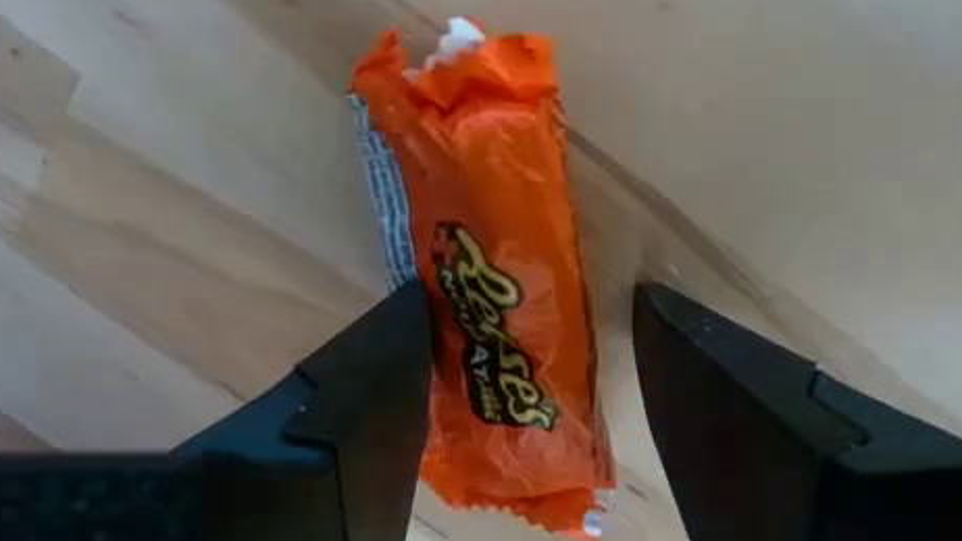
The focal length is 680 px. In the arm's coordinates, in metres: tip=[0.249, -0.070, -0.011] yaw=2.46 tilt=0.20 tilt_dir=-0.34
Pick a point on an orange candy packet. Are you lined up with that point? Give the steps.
Orange candy packet: at (496, 304)
Spot straight below the gripper: (536, 313)
Gap right in the picture ≈ -0.004 m
Gap up in the picture ≈ 0.012 m
Picture right, in the arm's axes = (cos(yaw), sin(yaw)) = (cos(2.46), sin(2.46)) = (-0.777, 0.630)
Picture up, in the arm's axes = (-sin(yaw), cos(yaw)) = (-0.630, -0.777)
Move = gap right · picture right + gap up · picture up = -0.004 · (-0.777, 0.630) + 0.012 · (-0.630, -0.777) = (-0.004, -0.012) m
Target = tip + move = (0.249, -0.070) + (-0.004, -0.012) = (0.245, -0.082) m
Distance to move = √((-0.004)² + (-0.012)²) = 0.013 m
Lined up (within 0.02 m)? 0.013 < 0.02, so yes
